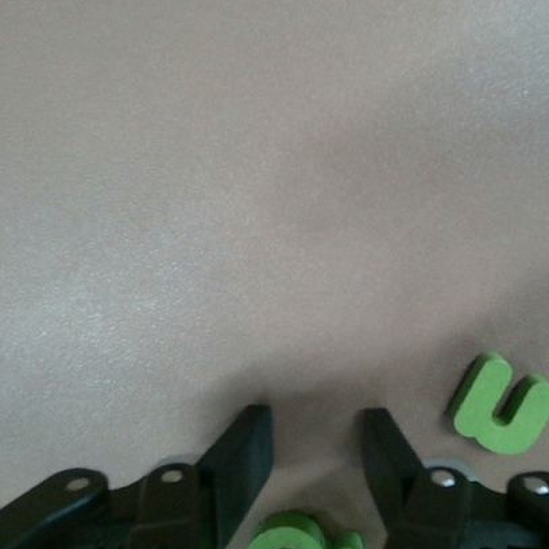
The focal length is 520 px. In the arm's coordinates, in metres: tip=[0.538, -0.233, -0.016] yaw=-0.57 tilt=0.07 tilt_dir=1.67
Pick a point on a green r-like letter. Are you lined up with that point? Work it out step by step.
Green r-like letter: at (298, 548)
Spot straight below the gripper: (316, 453)
Gap right in the image ≈ -0.003 m
Gap up in the image ≈ -0.022 m
Image right, in the arm's axes = (cos(yaw), sin(yaw)) = (cos(-0.57), sin(-0.57)) = (0.842, -0.540)
Image up, in the arm's axes = (-sin(yaw), cos(yaw)) = (0.540, 0.842)
Move = gap right · image right + gap up · image up = -0.003 · (0.842, -0.540) + (-0.022) · (0.540, 0.842) = (-0.014, -0.017) m
Target = tip + move = (0.538, -0.233) + (-0.014, -0.017) = (0.524, -0.250) m
Length of the move = √((-0.014)² + (-0.017)²) = 0.022 m
Lined up (within 0.02 m)? 0.022 ≥ 0.02, so no
